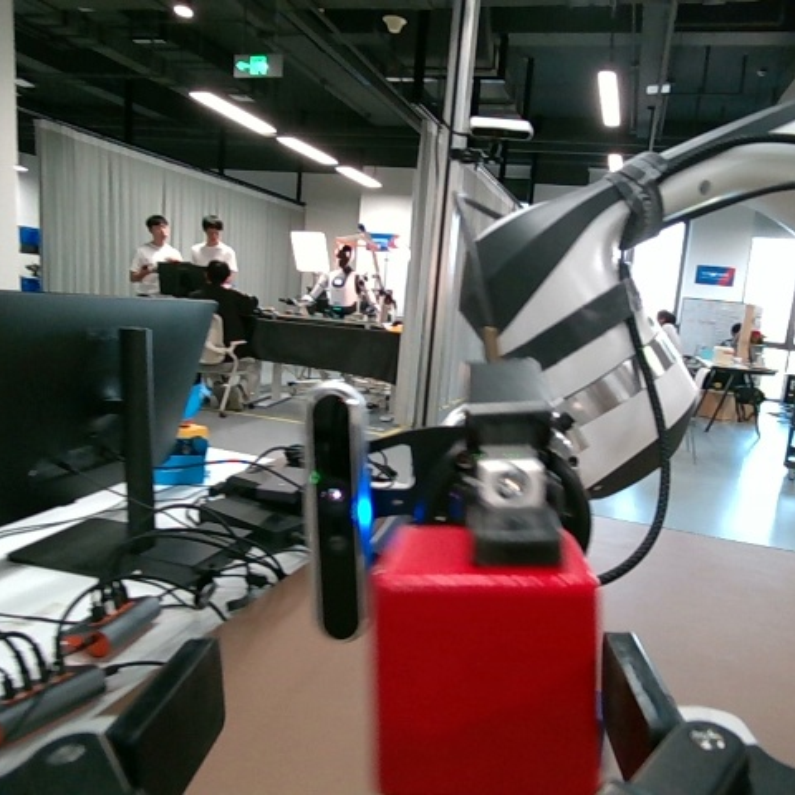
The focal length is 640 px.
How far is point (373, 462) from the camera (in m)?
0.262
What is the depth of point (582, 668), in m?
0.147
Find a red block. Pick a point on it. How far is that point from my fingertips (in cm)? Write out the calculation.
Where the fingertips would meet: pixel (415, 647), depth: about 16.4 cm
Red block: pixel (486, 650), depth: about 14.6 cm
Ahead = object depth - fingertip depth = 14.6 - 16.4 = -1.8 cm
Right of the fingertips: about 1.7 cm
Down from the fingertips: about -0.6 cm
Distance = sqrt(ahead^2 + right^2 + down^2) = sqrt((-1.8)^2 + 1.7^2 + (-0.6)^2) = 2.5 cm
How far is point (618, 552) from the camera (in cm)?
115.3
